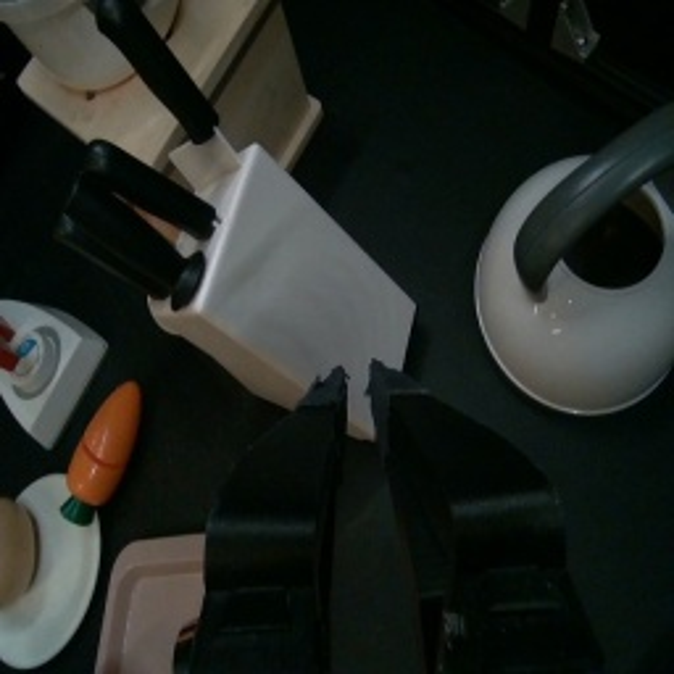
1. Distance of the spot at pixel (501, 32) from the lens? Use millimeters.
About 347 millimeters.
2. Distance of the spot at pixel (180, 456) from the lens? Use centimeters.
About 32.5 centimeters.
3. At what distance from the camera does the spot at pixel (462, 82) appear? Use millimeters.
About 352 millimeters.
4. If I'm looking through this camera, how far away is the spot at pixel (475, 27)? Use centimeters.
About 36.1 centimeters.
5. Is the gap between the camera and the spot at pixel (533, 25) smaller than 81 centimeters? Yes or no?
Yes.
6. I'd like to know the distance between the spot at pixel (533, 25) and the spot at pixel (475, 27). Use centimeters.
About 5.1 centimeters.
